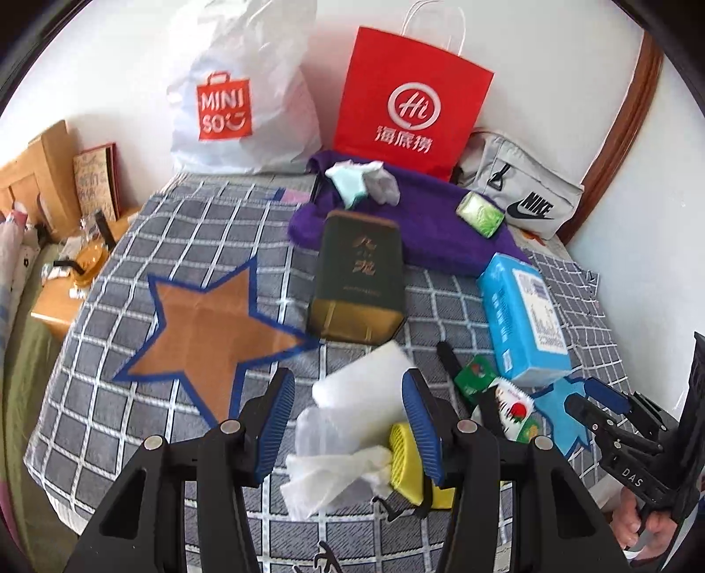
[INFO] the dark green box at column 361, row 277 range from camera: 220 millimeters
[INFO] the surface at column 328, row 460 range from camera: 157 millimeters
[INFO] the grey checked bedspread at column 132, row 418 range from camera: 159 millimeters
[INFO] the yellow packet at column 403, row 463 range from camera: 167 millimeters
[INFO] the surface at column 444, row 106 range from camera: 328 millimeters
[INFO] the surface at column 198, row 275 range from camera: 257 millimeters
